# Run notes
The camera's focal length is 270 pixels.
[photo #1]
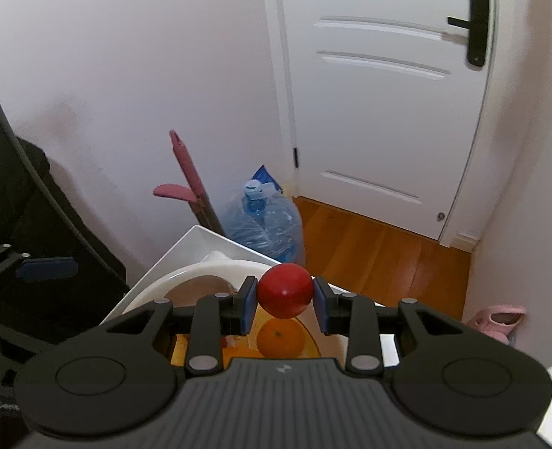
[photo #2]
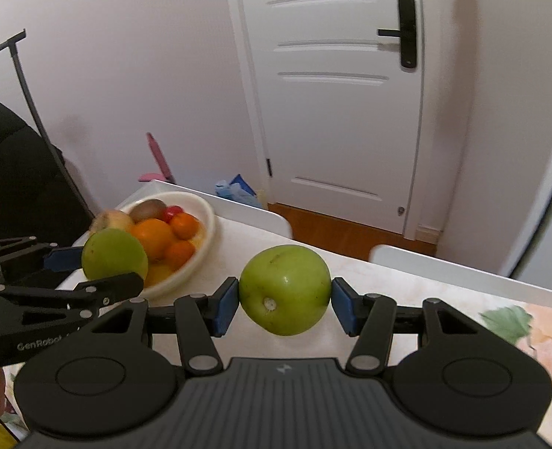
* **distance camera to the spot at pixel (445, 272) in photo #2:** 0.24 meters
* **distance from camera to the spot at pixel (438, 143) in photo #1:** 0.86 meters
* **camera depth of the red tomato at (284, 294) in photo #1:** 0.13 meters
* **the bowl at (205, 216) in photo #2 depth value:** 0.36 meters
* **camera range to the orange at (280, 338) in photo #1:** 0.19 meters
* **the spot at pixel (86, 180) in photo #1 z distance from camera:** 0.55 meters
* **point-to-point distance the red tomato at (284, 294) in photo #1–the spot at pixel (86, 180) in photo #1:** 0.64 meters
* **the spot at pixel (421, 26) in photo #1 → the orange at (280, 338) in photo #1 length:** 0.94 meters
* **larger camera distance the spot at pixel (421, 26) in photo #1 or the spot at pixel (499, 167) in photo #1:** the spot at pixel (499, 167) in photo #1
